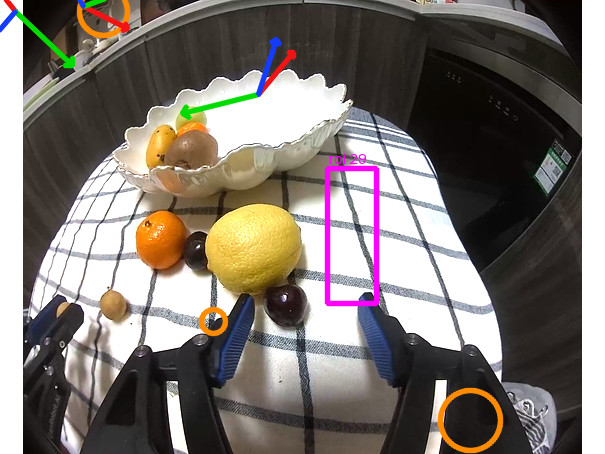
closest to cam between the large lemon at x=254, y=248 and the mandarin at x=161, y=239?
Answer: large lemon
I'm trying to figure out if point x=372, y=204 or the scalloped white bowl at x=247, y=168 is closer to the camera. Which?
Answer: scalloped white bowl at x=247, y=168
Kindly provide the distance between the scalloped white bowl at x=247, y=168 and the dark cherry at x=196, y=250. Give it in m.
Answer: 0.069
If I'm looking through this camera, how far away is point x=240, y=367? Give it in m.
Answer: 0.114
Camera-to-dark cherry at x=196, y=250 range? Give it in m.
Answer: 0.140
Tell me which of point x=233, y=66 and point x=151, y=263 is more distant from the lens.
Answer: point x=233, y=66
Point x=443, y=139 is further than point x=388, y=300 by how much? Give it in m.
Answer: 0.329
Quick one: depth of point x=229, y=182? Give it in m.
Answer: 0.152
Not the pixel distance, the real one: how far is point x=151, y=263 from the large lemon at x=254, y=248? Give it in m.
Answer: 0.097
